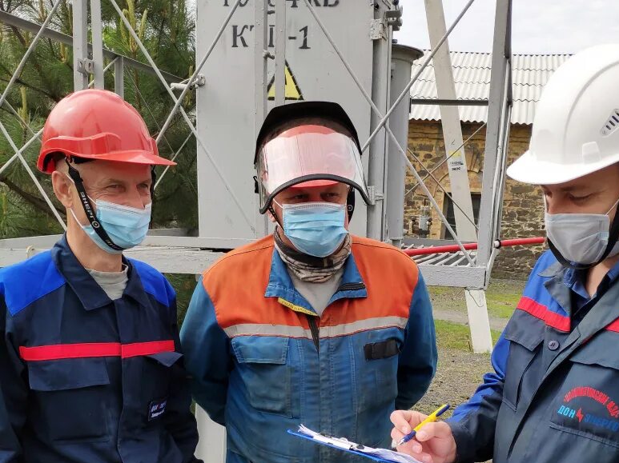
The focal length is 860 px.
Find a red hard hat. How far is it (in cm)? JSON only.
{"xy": [96, 132], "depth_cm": 151.9}
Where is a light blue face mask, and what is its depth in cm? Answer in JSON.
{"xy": [118, 225], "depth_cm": 152.5}
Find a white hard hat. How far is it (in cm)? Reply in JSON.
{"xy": [599, 114], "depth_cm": 122.8}
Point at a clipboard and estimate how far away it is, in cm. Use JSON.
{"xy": [379, 455], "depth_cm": 128.8}
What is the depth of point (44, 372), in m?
1.43
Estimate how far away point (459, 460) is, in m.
1.48
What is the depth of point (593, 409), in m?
1.21
